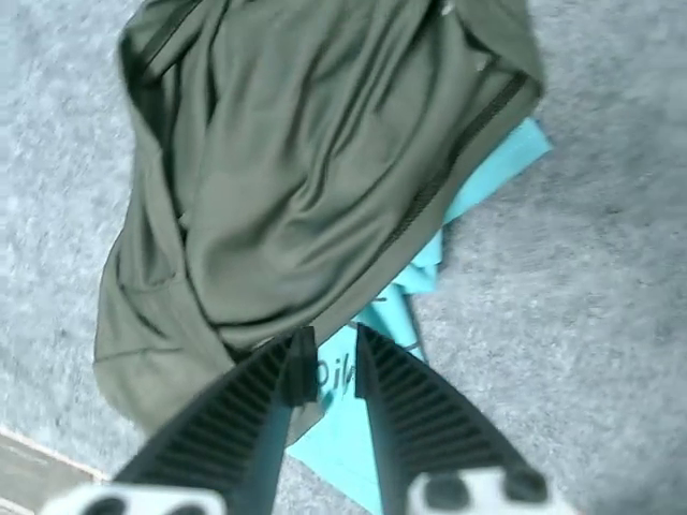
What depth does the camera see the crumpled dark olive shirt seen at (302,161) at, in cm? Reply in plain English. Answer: Relative to the camera, the crumpled dark olive shirt seen at (302,161) sits at a depth of 20.7 cm.
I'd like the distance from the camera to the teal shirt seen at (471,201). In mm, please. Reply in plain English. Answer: From the viewpoint of this photo, the teal shirt seen at (471,201) is 231 mm away.
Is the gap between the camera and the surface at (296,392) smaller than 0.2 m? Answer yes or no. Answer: Yes
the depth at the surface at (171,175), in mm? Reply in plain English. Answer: The range from the camera to the surface at (171,175) is 227 mm.
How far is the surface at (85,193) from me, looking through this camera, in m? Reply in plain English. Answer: Seen from the camera, the surface at (85,193) lies at a depth of 0.275 m.
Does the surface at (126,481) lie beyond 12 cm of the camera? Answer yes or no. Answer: No
